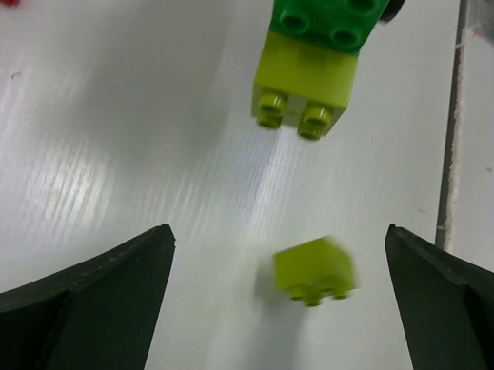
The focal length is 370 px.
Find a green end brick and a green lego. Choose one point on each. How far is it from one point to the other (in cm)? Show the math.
Green end brick: pixel (330, 4), depth ~ 10.3 cm
Green lego: pixel (313, 270), depth ~ 17.8 cm
Gap in the image plane ~ 9.0 cm
Depth gap = 17.8 - 10.3 = 7.5 cm
Distance = sqrt(gap in the image plane**2 + depth gap**2) = sqrt(9.0**2 + 7.5**2) = 11.7 cm
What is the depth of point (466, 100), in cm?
31.4
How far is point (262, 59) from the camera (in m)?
0.12
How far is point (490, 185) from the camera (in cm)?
31.4
